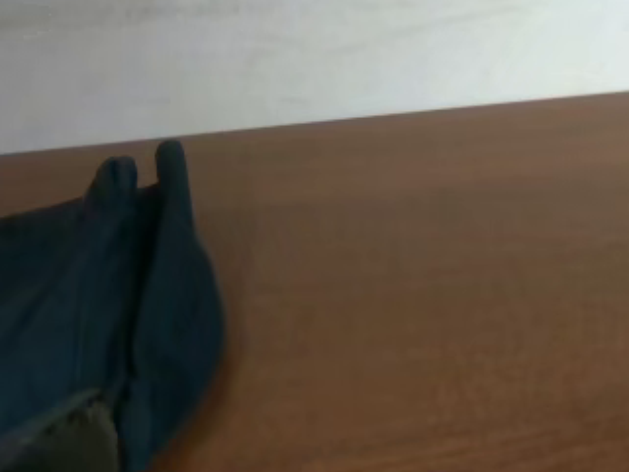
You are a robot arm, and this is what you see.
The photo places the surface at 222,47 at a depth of 594 millimetres.
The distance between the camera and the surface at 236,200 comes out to 521 millimetres.
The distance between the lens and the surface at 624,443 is 275 millimetres.
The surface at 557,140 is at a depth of 528 millimetres.
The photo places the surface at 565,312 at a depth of 352 millimetres.
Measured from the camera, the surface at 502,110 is 593 millimetres away.
